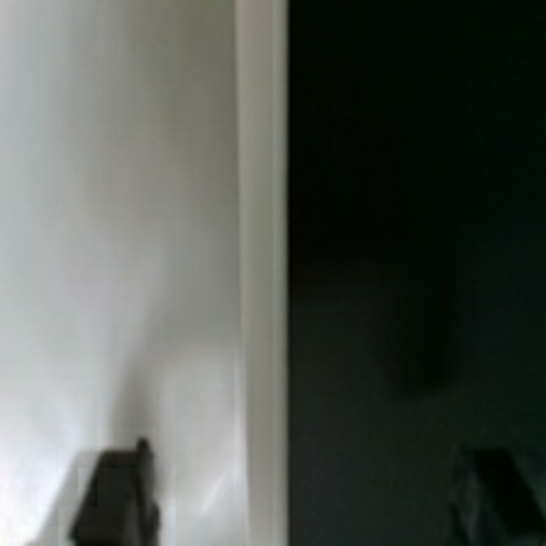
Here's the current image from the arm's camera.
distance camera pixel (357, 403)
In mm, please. about 94 millimeters
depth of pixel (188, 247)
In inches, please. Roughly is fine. about 3 inches
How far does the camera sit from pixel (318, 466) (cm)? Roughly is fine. about 10 centimeters
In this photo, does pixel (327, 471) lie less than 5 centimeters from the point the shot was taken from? no
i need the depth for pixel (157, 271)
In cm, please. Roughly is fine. about 8 centimeters
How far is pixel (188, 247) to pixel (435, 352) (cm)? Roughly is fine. about 6 centimeters
